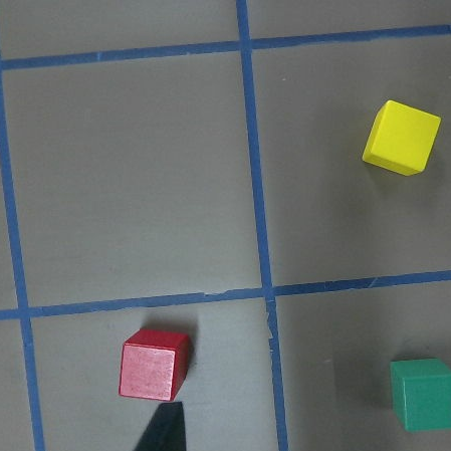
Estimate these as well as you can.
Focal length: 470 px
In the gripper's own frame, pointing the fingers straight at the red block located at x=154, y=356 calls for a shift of 0.13 metres to the left and 0.07 metres down.
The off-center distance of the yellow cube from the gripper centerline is 0.09 metres to the right.
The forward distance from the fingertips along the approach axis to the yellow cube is 0.26 metres.
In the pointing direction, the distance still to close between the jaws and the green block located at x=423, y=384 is 0.24 metres.
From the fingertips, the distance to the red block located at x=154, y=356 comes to 0.28 metres.
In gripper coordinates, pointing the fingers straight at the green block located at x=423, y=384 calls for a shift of 0.11 metres to the right and 0.09 metres down.
